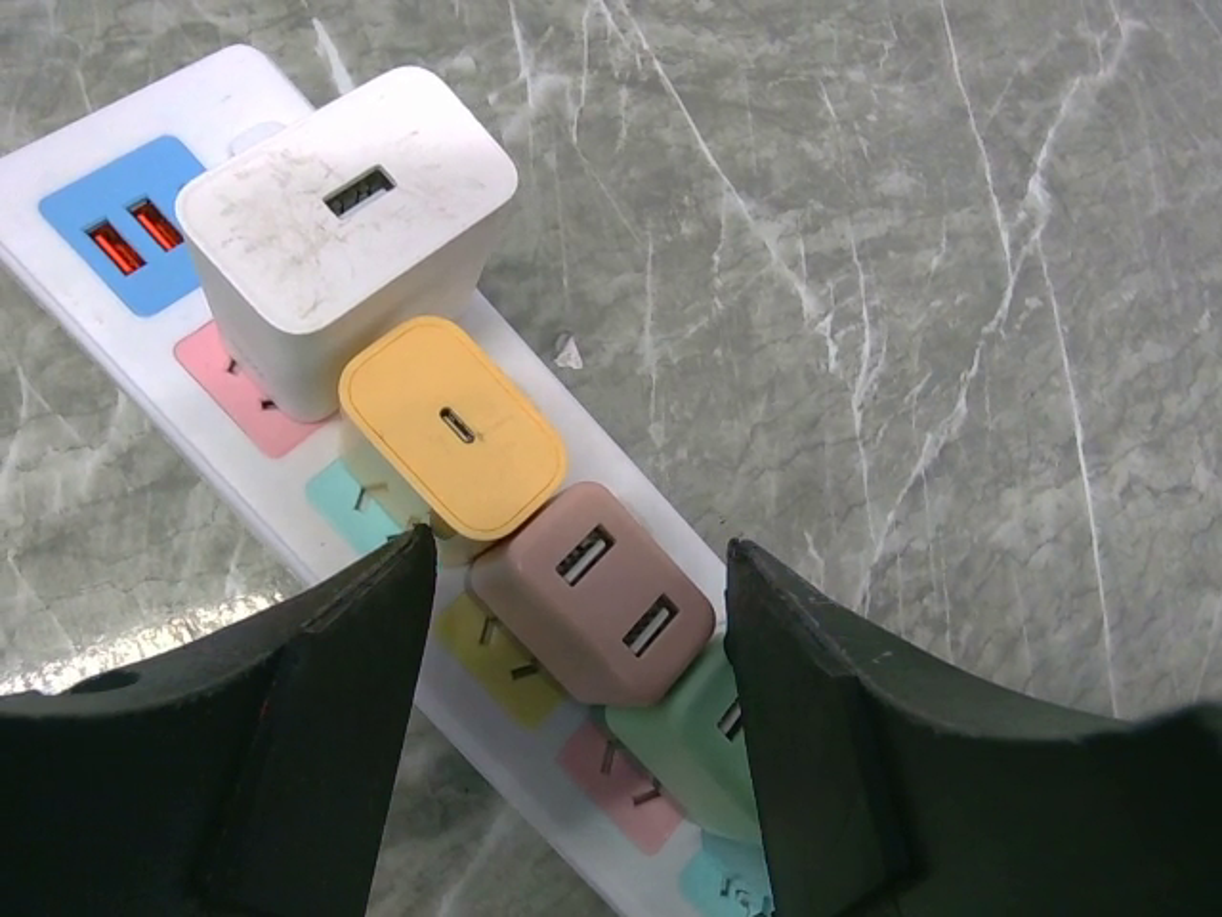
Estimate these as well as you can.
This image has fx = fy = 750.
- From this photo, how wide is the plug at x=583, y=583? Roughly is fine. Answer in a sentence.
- Width-wise, the plug at x=583, y=583 comes in at 4 centimetres.
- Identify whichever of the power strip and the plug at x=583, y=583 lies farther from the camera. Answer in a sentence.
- Looking at the power strip and the plug at x=583, y=583, the one further back is the power strip.
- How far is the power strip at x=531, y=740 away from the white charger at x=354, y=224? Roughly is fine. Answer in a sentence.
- A string stretched from the power strip at x=531, y=740 to the white charger at x=354, y=224 would measure 12 centimetres.
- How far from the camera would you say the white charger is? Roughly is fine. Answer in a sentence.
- The depth of the white charger is 12 centimetres.
